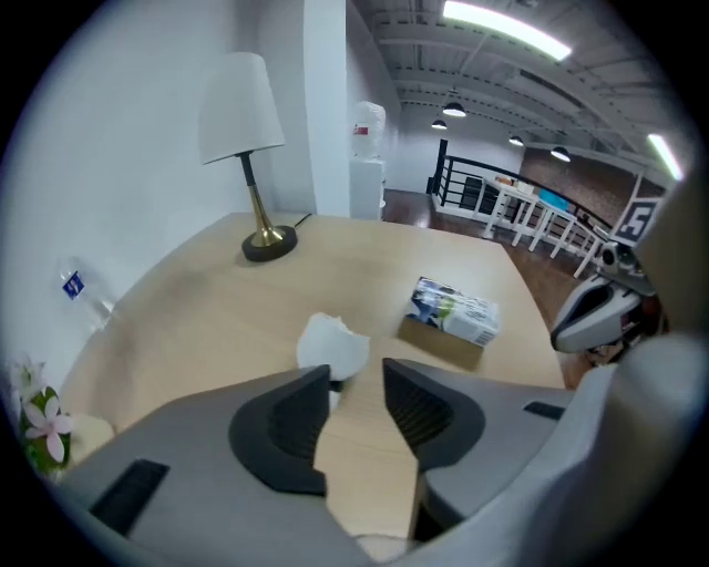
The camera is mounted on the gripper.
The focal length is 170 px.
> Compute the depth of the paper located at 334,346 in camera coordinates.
0.135m.
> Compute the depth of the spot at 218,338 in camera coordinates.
0.194m.
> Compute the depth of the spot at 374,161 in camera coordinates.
1.207m.
